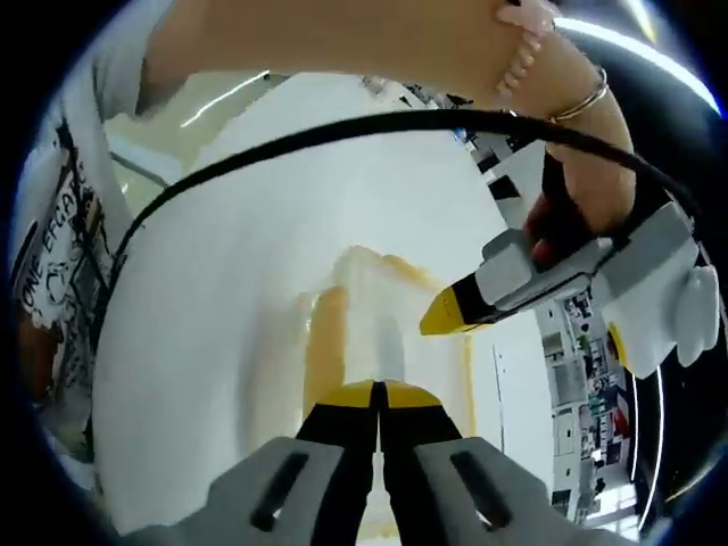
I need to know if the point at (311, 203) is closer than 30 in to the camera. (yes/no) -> Yes
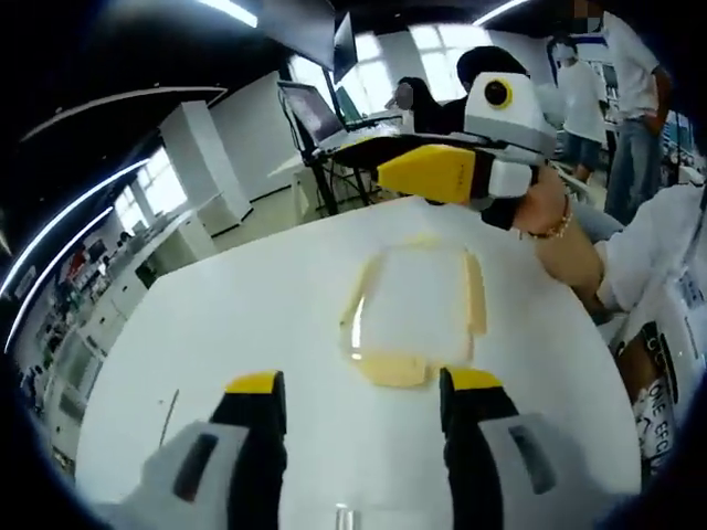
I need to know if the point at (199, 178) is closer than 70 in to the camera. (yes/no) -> No
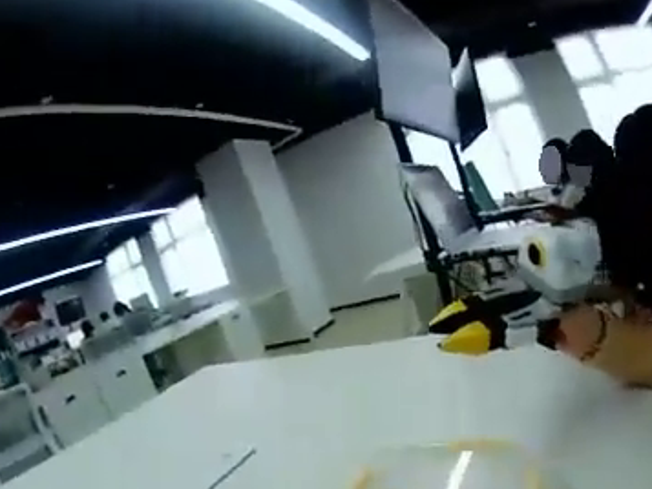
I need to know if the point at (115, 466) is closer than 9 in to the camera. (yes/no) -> No
